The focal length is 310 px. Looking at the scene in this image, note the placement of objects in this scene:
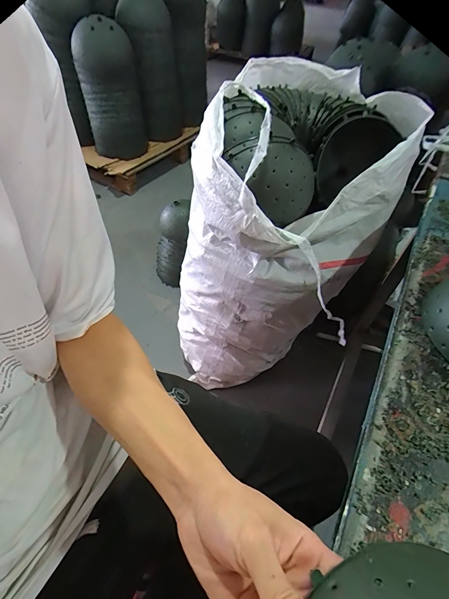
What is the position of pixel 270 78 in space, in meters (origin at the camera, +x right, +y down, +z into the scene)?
(0.113, -0.542, 0.768)

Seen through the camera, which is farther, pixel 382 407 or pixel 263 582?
pixel 382 407

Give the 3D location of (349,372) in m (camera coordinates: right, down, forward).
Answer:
(0.440, 0.255, 1.099)

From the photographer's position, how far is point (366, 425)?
1.193 ft

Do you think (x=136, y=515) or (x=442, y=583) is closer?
(x=442, y=583)

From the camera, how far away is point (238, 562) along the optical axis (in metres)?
0.20

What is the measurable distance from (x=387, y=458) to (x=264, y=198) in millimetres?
428

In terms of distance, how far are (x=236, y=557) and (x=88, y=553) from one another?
0.813 ft

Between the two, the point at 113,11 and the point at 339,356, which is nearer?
the point at 339,356

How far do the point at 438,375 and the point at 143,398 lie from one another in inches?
14.69

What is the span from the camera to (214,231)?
67.9cm

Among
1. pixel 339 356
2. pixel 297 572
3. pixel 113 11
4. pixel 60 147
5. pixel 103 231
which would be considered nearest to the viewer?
pixel 297 572

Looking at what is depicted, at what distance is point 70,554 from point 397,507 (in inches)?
13.71

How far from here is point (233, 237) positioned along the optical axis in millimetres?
622

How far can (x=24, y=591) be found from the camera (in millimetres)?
307

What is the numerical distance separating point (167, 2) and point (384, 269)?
233.7cm

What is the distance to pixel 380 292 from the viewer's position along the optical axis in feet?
3.74

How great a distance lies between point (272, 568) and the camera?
0.19 metres

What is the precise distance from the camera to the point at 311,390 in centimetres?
101.4

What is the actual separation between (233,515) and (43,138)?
0.30 metres

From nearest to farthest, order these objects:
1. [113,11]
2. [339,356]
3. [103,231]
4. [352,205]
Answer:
[103,231] → [352,205] → [339,356] → [113,11]

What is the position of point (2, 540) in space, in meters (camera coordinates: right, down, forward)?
(-0.213, 0.231, 0.301)

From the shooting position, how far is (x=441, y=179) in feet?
2.48
